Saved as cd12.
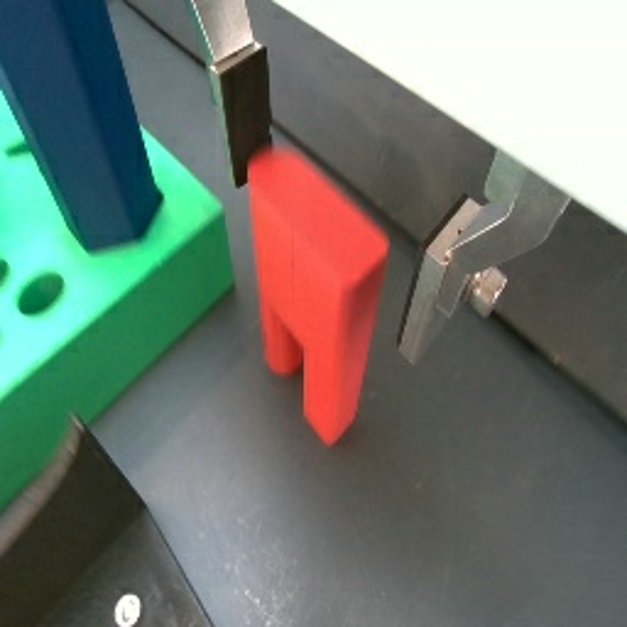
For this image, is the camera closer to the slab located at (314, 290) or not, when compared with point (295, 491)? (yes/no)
yes
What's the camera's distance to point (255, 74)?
143 millimetres
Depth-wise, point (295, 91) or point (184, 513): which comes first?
point (184, 513)
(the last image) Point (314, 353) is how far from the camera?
168 millimetres
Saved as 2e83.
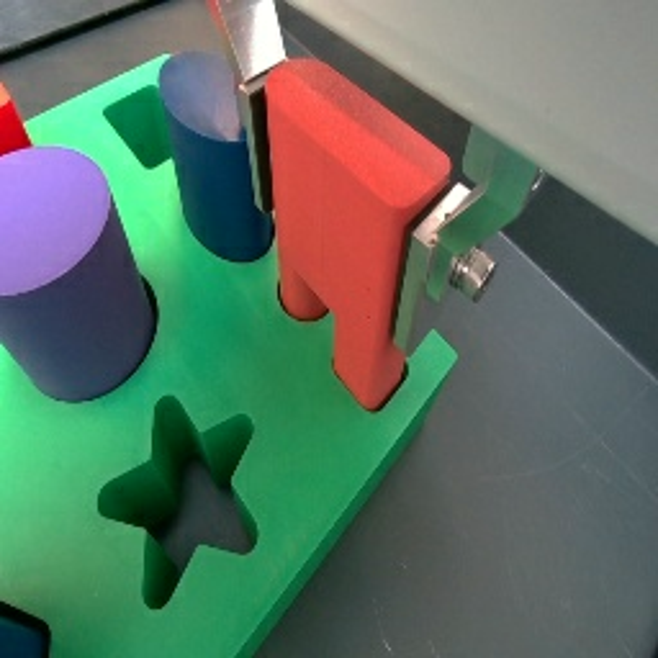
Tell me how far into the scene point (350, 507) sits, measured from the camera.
157 millimetres
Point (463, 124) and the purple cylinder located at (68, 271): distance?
257 millimetres
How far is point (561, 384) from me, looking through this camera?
233 millimetres
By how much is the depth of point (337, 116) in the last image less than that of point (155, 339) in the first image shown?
99 millimetres
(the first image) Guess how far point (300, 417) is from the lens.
214 millimetres
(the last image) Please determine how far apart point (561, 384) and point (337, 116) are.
191 millimetres
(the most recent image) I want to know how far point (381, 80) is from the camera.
318 millimetres
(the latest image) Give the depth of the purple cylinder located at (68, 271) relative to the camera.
118 millimetres
